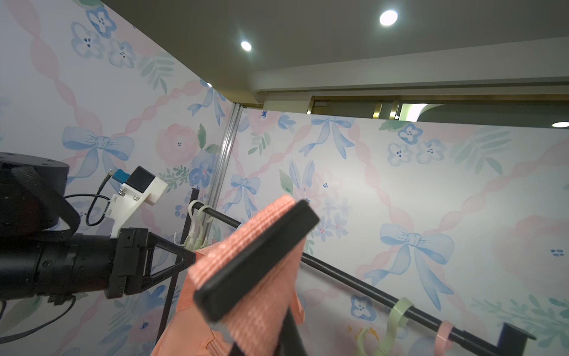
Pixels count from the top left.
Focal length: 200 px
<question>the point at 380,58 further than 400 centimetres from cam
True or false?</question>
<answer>False.</answer>
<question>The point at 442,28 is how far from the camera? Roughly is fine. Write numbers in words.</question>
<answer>One hundred thirty-seven centimetres.</answer>
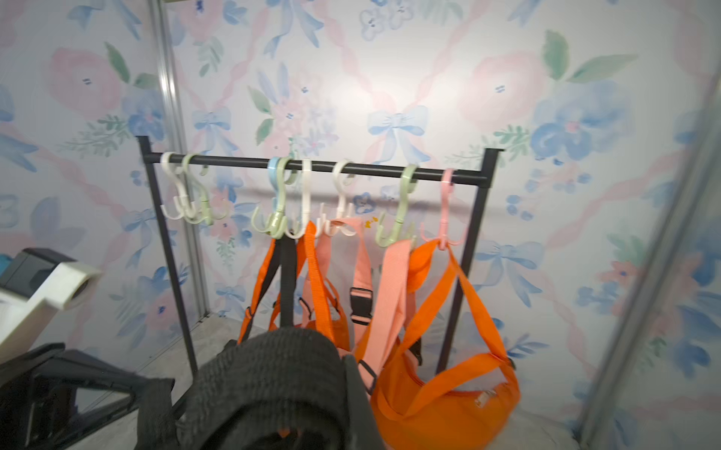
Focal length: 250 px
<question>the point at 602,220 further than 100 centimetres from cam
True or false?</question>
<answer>False.</answer>
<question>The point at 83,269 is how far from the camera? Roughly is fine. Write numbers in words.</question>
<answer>Twenty-one centimetres.</answer>
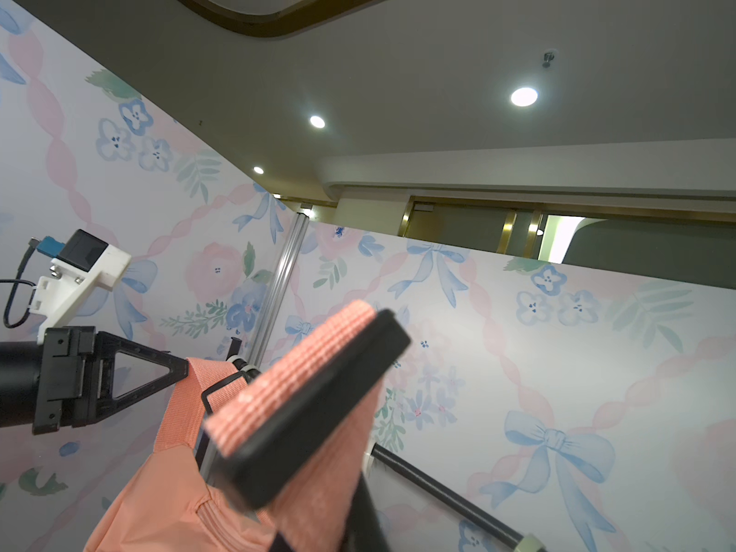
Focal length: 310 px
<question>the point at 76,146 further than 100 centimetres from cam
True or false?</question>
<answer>False.</answer>
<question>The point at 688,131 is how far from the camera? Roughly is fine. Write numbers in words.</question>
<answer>One hundred fifty-four centimetres.</answer>
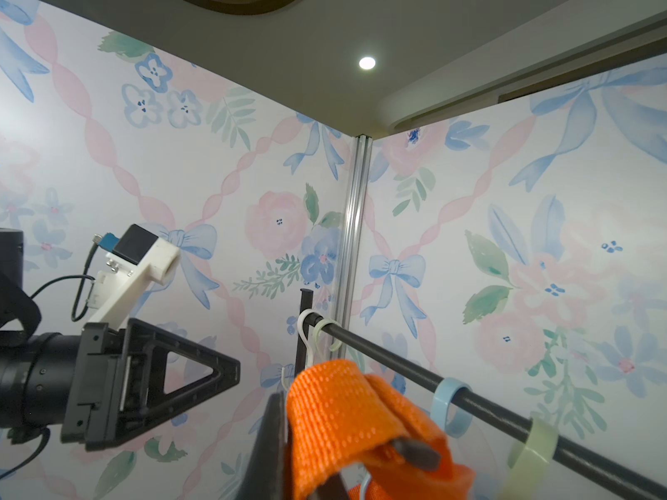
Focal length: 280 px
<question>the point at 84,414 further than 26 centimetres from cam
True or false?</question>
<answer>False.</answer>
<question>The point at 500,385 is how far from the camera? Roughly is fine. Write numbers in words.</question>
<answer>Forty-six centimetres.</answer>
